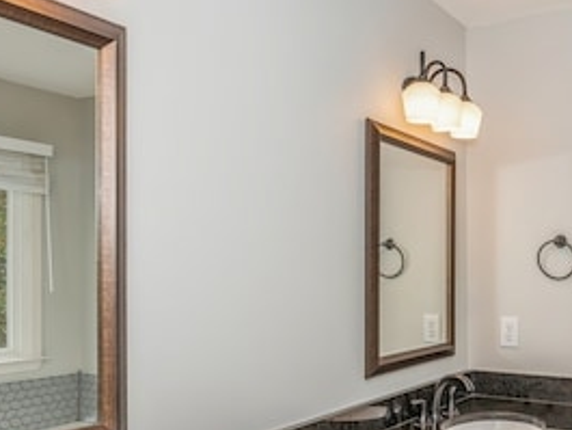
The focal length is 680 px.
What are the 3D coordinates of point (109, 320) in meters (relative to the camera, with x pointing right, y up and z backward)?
(-0.33, -0.21, -1.38)

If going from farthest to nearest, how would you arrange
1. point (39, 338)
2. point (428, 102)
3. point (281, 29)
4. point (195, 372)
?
point (428, 102)
point (281, 29)
point (195, 372)
point (39, 338)

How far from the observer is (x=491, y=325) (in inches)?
105

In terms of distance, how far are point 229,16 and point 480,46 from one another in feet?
4.73

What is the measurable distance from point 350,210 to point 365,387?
21.8 inches

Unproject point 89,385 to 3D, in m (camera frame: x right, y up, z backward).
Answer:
(-0.36, -0.33, -1.35)

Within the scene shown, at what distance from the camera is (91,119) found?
55.4 inches

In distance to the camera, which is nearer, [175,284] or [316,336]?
[175,284]

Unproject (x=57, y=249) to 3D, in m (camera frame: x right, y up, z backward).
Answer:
(-0.40, -0.07, -1.34)

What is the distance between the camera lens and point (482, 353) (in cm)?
268

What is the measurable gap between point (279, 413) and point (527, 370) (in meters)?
1.25

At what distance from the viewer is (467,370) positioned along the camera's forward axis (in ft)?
8.75

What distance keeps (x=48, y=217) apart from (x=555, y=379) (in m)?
1.92

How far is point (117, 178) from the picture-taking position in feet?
4.63

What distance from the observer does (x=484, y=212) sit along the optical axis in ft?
8.92

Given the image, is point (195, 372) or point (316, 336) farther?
point (316, 336)

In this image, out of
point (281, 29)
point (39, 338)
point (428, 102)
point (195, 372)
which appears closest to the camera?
point (39, 338)

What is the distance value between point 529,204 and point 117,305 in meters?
1.78

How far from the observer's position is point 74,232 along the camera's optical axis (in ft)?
4.46

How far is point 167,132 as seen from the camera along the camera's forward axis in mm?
1534

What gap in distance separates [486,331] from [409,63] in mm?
1107

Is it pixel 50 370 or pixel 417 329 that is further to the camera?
pixel 417 329

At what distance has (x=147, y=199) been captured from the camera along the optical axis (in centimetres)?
148
